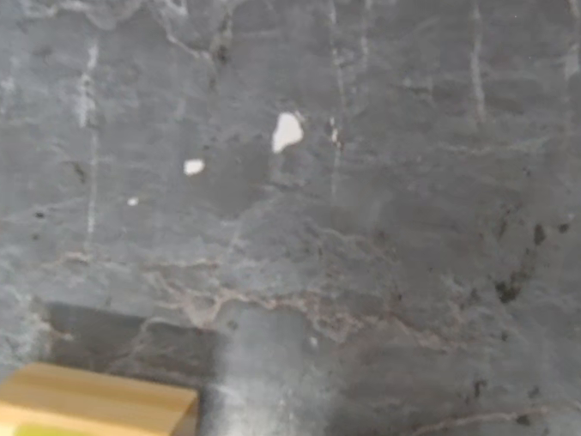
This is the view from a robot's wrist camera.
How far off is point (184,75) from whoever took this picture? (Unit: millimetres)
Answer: 98 mm, roughly.
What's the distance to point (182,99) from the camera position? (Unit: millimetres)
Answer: I'd say 98 mm.
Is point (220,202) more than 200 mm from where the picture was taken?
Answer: No
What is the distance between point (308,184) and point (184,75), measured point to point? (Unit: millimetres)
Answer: My estimate is 25 mm.
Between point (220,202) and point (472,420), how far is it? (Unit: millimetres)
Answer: That's roughly 56 mm.
